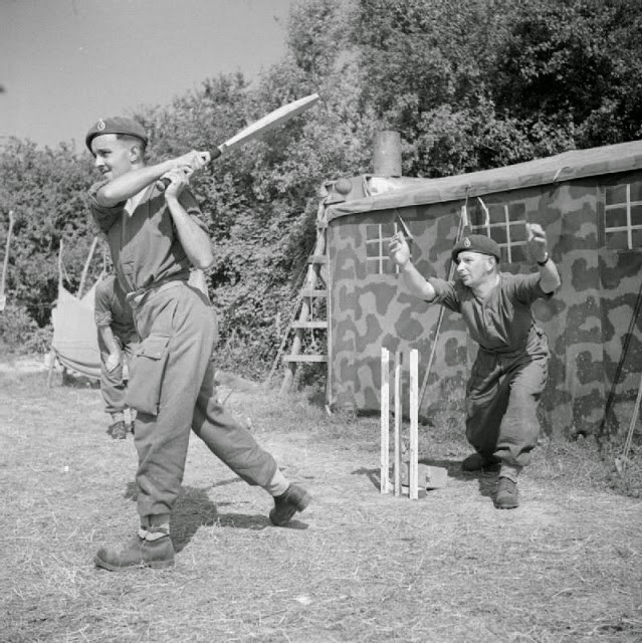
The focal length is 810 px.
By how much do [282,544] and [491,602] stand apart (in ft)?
3.95

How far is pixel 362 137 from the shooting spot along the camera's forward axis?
1473cm

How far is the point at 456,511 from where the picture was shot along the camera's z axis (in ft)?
15.4

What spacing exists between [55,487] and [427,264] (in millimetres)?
4123

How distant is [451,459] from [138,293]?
11.3 feet

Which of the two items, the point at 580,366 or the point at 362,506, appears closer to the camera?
the point at 362,506

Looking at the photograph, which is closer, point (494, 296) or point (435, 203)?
point (494, 296)

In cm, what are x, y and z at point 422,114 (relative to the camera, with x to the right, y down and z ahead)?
(187, -383, 1493)

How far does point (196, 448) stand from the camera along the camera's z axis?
6.95m

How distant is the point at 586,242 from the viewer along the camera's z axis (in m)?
6.50

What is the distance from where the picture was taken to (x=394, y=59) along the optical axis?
1580 cm

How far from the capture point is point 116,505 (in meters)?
4.92

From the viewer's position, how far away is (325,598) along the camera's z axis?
320cm

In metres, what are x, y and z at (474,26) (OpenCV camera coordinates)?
(2.93, -5.62, 15.42)

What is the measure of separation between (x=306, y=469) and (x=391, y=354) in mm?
2459

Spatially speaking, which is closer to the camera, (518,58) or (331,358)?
(331,358)

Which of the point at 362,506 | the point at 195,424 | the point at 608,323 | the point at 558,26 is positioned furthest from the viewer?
the point at 558,26

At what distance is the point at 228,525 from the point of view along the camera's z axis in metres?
4.36

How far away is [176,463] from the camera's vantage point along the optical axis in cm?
357

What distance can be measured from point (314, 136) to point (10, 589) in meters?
11.7

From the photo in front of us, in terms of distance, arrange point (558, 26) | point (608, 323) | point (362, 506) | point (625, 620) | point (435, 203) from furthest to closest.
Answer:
point (558, 26)
point (435, 203)
point (608, 323)
point (362, 506)
point (625, 620)

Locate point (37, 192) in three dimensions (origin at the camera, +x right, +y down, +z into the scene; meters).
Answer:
(-6.55, -2.99, 18.70)

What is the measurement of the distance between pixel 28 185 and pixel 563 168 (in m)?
15.2
